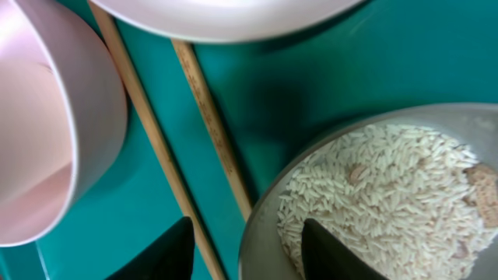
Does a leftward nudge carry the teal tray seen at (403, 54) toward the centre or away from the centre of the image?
Toward the centre
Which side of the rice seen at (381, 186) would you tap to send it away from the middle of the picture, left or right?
Left
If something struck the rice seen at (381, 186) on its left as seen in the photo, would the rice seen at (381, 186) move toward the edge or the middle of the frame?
The edge
